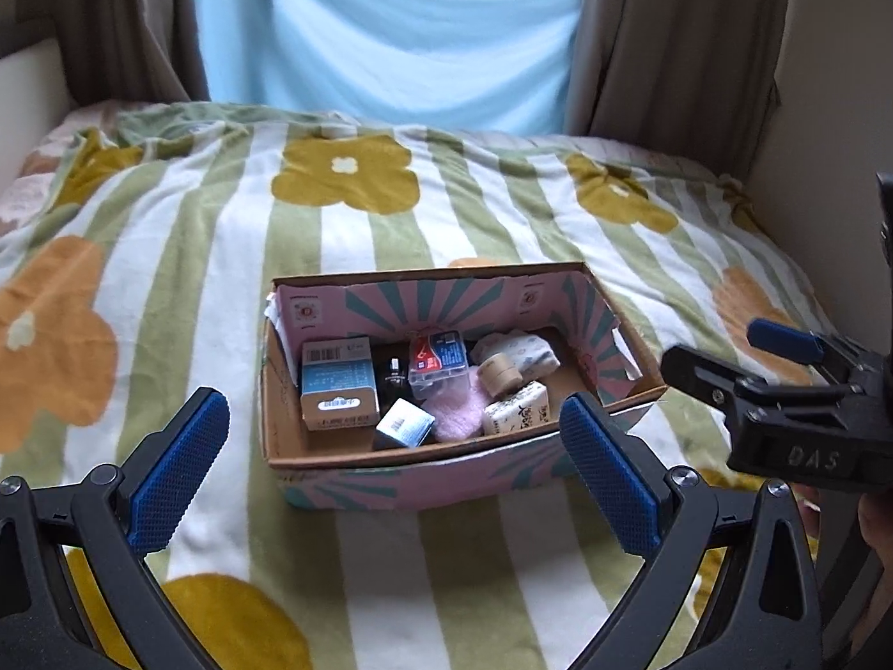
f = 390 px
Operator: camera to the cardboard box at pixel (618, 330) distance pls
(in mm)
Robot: about 331 mm
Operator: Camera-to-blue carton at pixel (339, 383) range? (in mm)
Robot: about 349 mm
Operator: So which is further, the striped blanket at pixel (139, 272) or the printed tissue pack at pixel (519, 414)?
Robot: the striped blanket
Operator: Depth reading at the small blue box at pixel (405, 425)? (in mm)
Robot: about 311 mm
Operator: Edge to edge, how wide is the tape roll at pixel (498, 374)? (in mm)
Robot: about 37 mm
